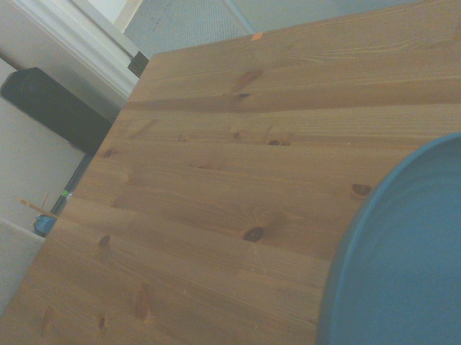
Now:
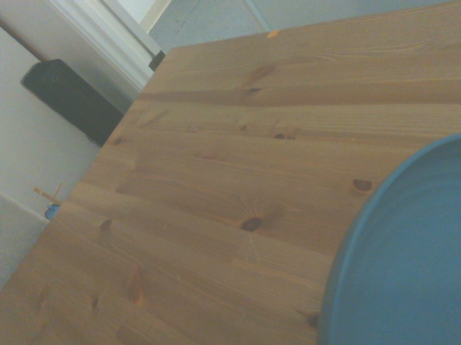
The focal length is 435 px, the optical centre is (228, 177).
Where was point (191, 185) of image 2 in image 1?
[189, 196]
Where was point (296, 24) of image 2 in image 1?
[276, 20]
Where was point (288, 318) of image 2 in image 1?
[300, 328]
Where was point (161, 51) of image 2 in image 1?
[140, 52]
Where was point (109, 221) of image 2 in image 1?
[108, 236]
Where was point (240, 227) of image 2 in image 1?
[243, 238]
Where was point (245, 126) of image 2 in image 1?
[238, 134]
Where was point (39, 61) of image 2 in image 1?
[15, 70]
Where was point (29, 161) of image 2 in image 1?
[14, 172]
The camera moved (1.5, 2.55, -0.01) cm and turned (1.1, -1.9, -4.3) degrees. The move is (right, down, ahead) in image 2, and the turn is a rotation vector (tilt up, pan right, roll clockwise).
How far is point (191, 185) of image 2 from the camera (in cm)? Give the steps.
Same point in image 1: (189, 196)
Lens distortion: small
Corrected for the turn = (189, 196) rotated by (-1.1, 1.9, 4.3) degrees = (202, 202)
Disparity in y = 202 − 185 = 17 px
Pixels from centre = 202 − 177 = 25 px
Depth = (focal length × move down − pixels from centre × move ahead) / disparity = (435 × 2.55 − 25 × (-0.01)) / 17 = (1109.25 − (-0.25)) / 17 = 1109.5 / 17 = 65.3 cm
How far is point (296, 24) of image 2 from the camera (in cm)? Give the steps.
Same point in image 1: (276, 20)
Lens distortion: small
Corrected for the turn = (276, 20) rotated by (-1.1, 1.9, 4.3) degrees = (302, 33)
Disparity in y = 33 − 24 = 9 px, too small to triangulate
Depth ≈ 117.0 cm
